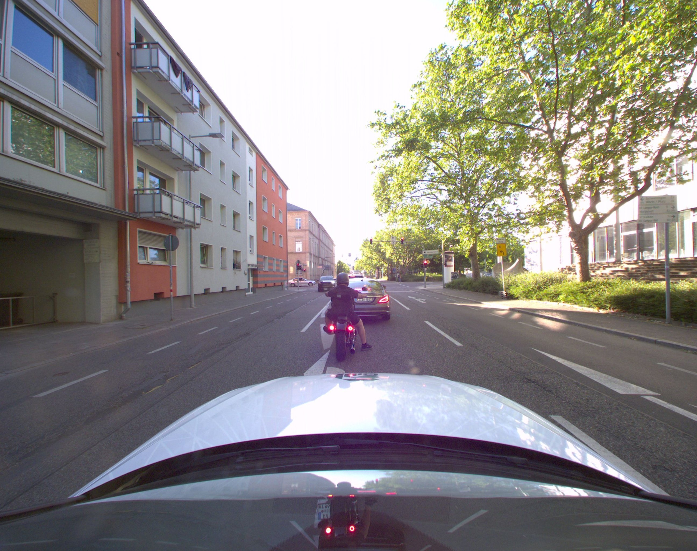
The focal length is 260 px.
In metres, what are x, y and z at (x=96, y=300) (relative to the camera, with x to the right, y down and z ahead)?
(-8.76, 0.91, 8.89)

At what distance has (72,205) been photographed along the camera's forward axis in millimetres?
7266

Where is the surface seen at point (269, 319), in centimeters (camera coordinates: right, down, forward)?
(-313, 169, 975)

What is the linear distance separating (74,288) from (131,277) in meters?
1.59

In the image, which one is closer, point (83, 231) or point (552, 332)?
point (552, 332)

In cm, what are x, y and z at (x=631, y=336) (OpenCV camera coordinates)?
(683, 150, 640)

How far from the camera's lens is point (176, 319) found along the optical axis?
9997 mm

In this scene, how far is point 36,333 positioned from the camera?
7270 mm

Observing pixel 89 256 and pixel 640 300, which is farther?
pixel 89 256

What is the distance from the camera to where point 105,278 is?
9.01 metres

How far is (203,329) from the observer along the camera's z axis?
8.15 meters

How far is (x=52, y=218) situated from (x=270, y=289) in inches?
712

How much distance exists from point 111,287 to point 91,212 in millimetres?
2716

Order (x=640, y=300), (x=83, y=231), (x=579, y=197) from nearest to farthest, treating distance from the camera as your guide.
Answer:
(x=640, y=300)
(x=83, y=231)
(x=579, y=197)

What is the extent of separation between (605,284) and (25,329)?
19.9m

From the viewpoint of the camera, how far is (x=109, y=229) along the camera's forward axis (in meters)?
9.17

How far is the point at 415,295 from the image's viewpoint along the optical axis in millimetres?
19392

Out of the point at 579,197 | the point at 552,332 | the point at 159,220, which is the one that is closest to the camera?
the point at 552,332

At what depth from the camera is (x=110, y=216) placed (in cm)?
860

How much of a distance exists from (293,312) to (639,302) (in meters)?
12.1

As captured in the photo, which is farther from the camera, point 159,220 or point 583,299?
point 159,220

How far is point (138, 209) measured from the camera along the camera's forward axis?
9.93 metres

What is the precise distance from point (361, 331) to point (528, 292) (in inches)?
468
